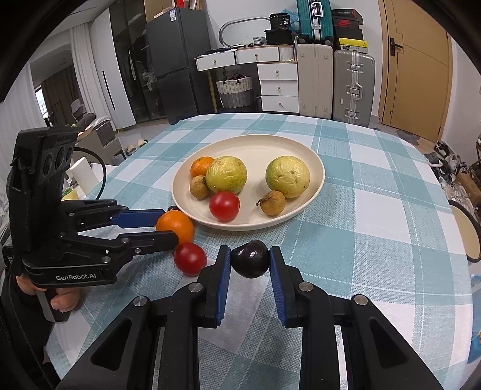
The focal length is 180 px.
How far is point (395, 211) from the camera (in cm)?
19.2
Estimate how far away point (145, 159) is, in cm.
38.2
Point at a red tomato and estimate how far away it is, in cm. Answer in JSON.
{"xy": [190, 259], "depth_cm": 15.6}
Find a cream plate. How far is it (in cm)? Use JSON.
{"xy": [313, 162], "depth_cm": 24.8}
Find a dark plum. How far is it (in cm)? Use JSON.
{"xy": [250, 259], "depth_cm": 11.4}
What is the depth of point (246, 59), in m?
1.353
